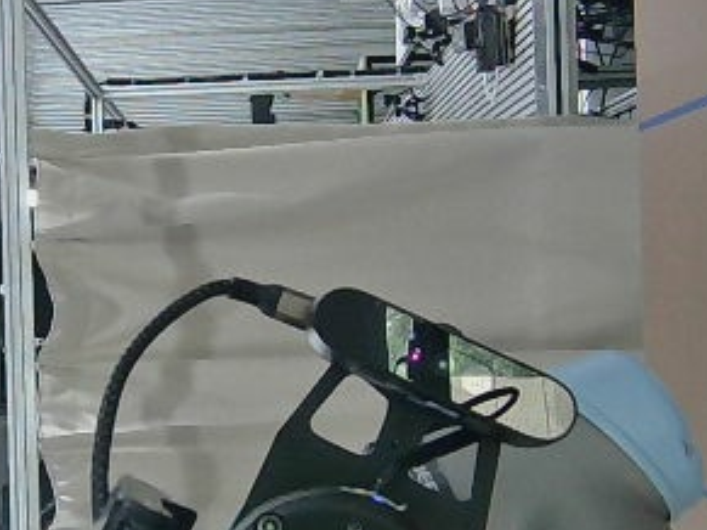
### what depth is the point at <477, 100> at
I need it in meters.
It's 2.411 m away.

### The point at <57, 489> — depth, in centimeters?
Roughly 190.0 cm.

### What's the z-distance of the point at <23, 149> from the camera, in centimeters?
189.8 cm from the camera.

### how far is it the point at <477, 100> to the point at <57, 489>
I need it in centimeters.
Somewhere around 117.8 cm.

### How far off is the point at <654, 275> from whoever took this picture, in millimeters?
1350 mm, roughly.

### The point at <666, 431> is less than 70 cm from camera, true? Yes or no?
yes

